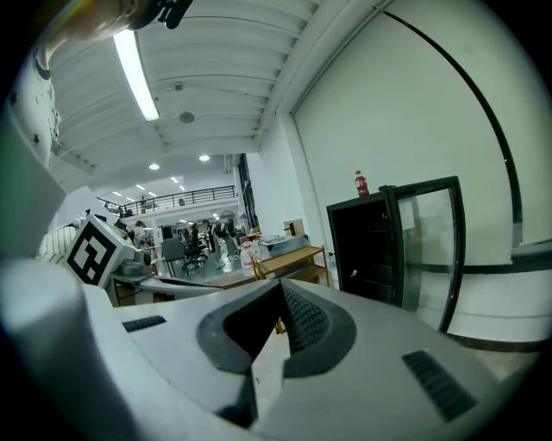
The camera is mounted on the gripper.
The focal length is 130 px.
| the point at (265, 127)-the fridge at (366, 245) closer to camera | the fridge at (366, 245) |
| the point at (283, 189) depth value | 1.98 m |
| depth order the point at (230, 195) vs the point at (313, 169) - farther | the point at (230, 195) |
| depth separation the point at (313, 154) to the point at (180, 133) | 0.32 m |
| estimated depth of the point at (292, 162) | 1.62 m |
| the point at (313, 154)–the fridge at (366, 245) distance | 1.26 m |
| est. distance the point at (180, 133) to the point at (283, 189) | 2.22 m |
